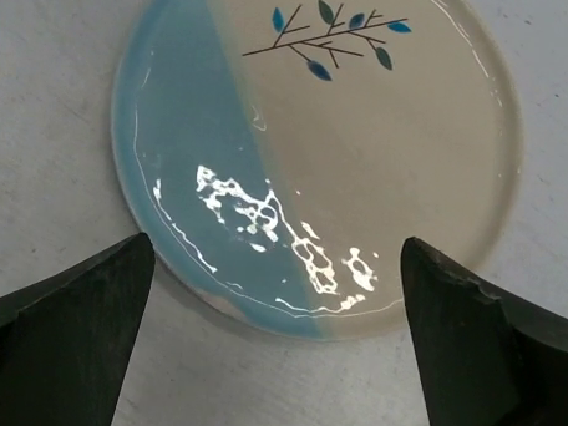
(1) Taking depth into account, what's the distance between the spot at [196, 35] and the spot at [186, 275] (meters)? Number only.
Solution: 0.113
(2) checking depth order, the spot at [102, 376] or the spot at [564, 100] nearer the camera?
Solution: spot at [102, 376]
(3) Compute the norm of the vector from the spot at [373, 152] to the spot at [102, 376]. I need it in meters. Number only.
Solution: 0.172
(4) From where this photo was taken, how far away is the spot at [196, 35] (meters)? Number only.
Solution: 0.229
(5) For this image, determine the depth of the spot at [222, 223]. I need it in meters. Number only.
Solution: 0.226
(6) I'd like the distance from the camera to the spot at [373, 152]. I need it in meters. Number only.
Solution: 0.245
